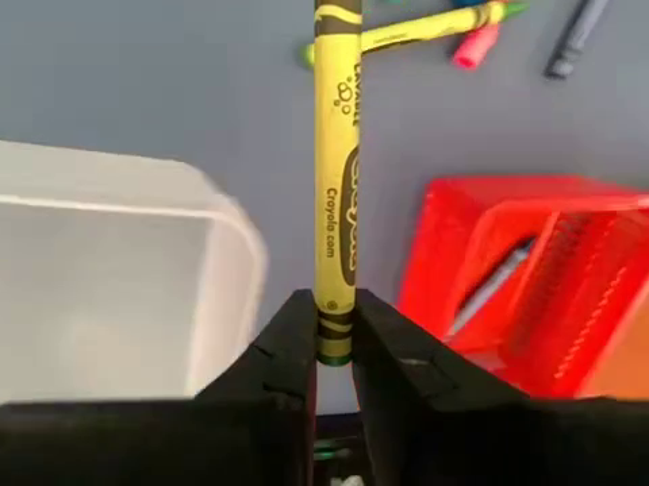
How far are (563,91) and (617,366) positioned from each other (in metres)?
0.23

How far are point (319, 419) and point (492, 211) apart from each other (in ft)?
0.60

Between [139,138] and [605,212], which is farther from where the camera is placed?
[605,212]

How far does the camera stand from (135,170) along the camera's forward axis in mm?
152

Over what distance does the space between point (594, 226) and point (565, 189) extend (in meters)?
0.05

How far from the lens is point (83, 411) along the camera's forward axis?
0.04 metres

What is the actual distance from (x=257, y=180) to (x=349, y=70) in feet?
0.39

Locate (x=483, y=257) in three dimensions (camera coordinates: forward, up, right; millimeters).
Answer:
(262, -8, 91)

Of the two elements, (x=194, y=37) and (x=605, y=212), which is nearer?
(x=194, y=37)

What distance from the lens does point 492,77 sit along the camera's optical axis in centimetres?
20.5

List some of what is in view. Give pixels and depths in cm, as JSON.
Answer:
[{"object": "red basket", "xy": [563, 292], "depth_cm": 26.5}, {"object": "yellow crayon", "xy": [335, 176], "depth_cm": 8.5}]

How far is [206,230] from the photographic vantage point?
0.20 m

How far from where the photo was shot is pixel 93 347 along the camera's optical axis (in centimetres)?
20.6

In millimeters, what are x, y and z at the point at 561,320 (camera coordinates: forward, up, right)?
(268, -45, 138)

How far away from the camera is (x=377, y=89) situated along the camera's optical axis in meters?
0.19

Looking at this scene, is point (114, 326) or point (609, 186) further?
point (609, 186)

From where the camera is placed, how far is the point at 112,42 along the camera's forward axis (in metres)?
0.15

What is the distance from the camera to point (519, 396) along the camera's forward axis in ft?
0.20
